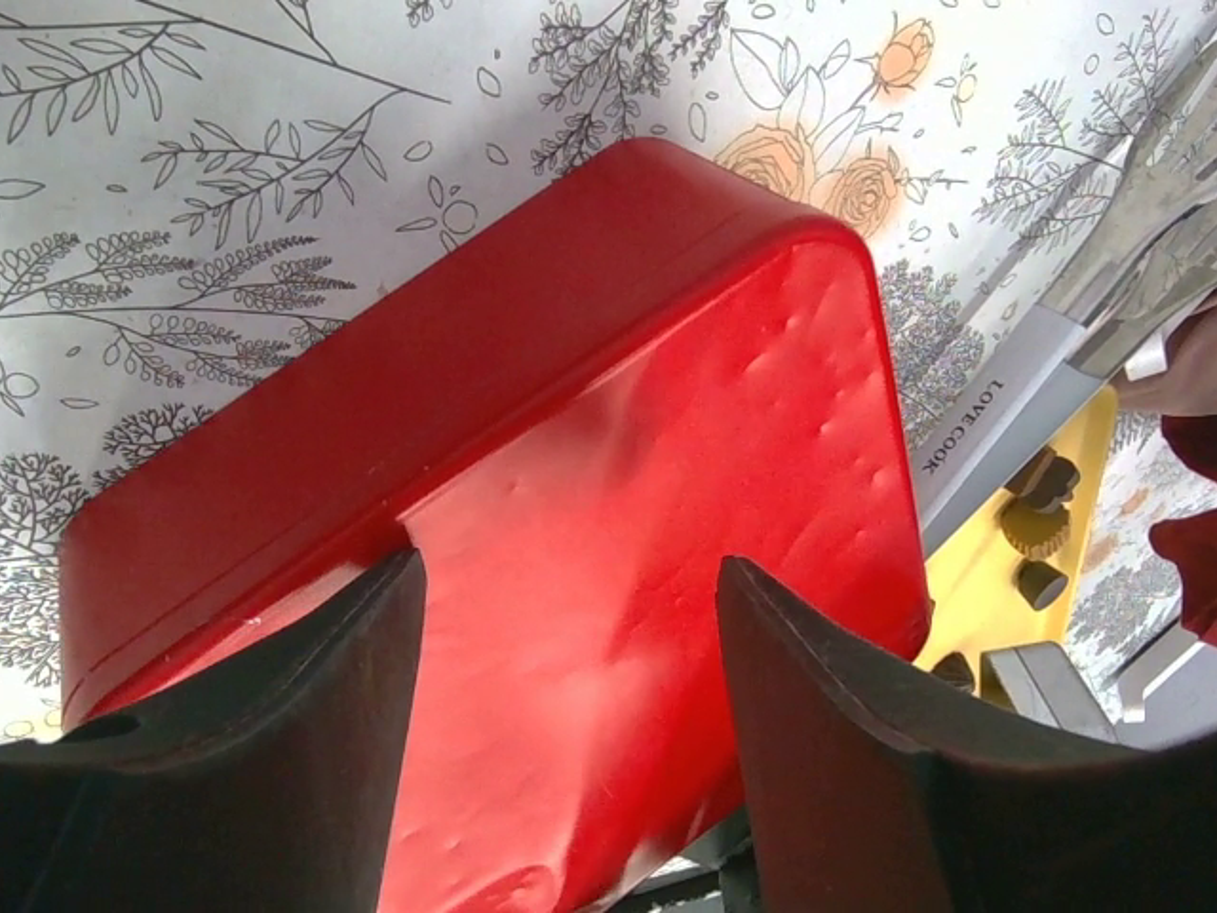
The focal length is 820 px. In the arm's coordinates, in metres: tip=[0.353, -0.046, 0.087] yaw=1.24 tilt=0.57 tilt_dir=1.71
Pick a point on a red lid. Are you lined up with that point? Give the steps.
Red lid: at (632, 476)
Spot straight below the gripper: (546, 534)
Error right in the picture ≈ 0.018 m
Error up in the picture ≈ 0.008 m
Picture right, in the arm's axes = (cos(yaw), sin(yaw)) = (cos(1.24), sin(1.24)) = (0.325, 0.946)
Picture up, in the arm's axes = (-sin(yaw), cos(yaw)) = (-0.946, 0.325)
Move = error right · picture right + error up · picture up = 0.018 · (0.325, 0.946) + 0.008 · (-0.946, 0.325) = (-0.002, 0.020) m
Goal = tip + move = (0.353, -0.046) + (-0.002, 0.020) = (0.351, -0.026) m
Length of the move = √((-0.002)² + 0.020²) = 0.02010 m
Lined up (within 0.02 m)? 0.02010 ≥ 0.02, so no
